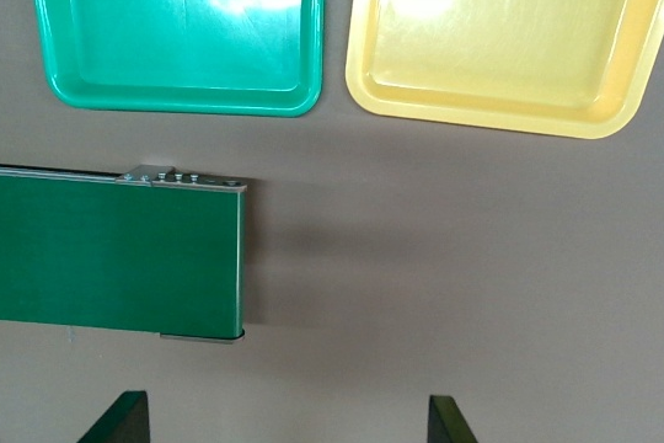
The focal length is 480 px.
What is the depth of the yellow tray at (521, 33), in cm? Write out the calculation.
Physical size ≈ 26.4 cm
Edge pixels: (349, 37), (660, 37)
Apparent size = 660 - 349 = 311 px
Depth = focal length × physical size / apparent size = 480 × 26.4 / 311 = 40.7 cm
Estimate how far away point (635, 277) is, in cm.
50.5
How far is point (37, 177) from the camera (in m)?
0.42
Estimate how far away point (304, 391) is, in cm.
57.4
